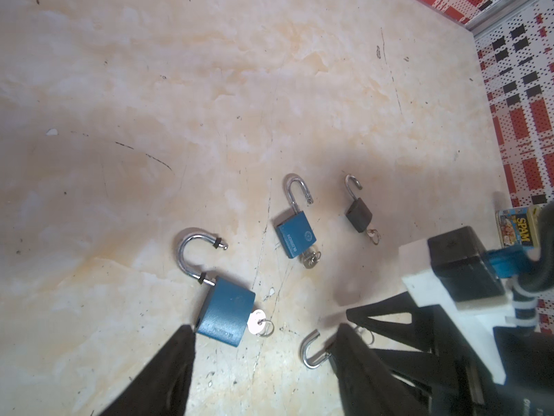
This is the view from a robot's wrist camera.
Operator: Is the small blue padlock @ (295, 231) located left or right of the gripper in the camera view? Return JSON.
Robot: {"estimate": "right"}
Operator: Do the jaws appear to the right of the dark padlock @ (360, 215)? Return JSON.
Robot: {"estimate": false}
